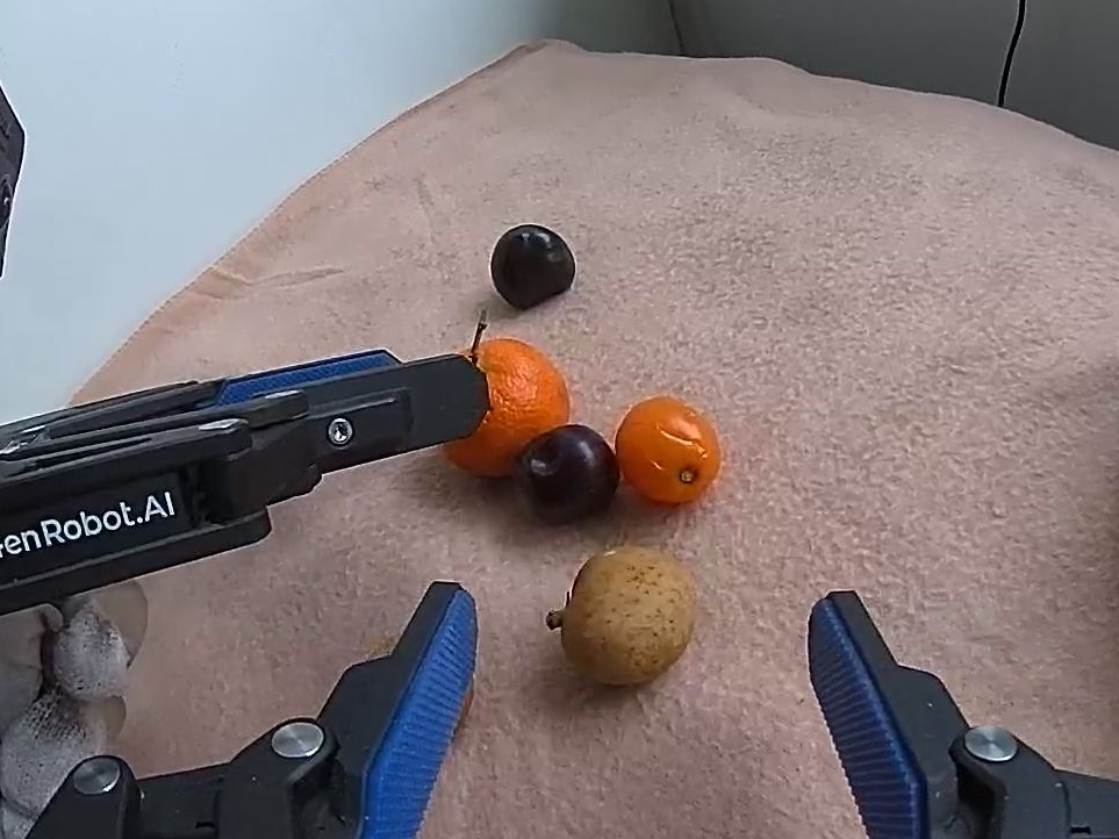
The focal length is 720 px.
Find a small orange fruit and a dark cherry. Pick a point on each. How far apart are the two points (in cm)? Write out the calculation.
Small orange fruit: pixel (666, 451), depth ≈ 16.3 cm
Dark cherry: pixel (566, 474), depth ≈ 16.9 cm
Offset in the image plane ≈ 2.4 cm
Depth offset = 16.9 − 16.3 = 0.6 cm
Total distance = √(offset in the image plane² + depth offset²) = √(2.4² + 0.6²) = 2.5 cm
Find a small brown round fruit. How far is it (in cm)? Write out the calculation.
Pixel: (628, 617)
Edge pixels: (586, 678), (670, 555)
Span in pixels = √((670 − 586)² + (678 − 555)²) = 149 px
Physical span ≈ 3.0 cm
Distance from the camera = focal length × physical span ÷ span in pixels = 720 × 3.0 ÷ 149 = 14.5 cm
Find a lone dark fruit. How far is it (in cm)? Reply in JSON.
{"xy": [531, 269], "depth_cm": 22.9}
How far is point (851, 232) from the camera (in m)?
0.218
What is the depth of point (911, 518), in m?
0.154
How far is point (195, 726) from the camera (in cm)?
15.8
